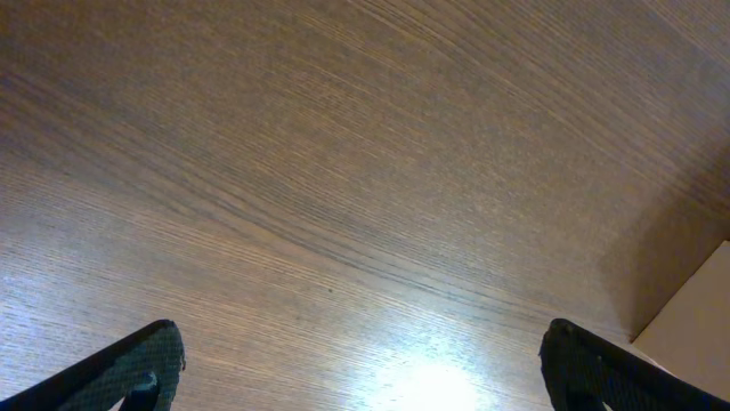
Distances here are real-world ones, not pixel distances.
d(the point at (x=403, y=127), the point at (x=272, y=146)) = 91 millimetres
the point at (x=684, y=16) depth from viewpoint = 284 millimetres
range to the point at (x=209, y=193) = 244 millimetres
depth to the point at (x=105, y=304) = 249 millimetres
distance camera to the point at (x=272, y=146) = 244 millimetres
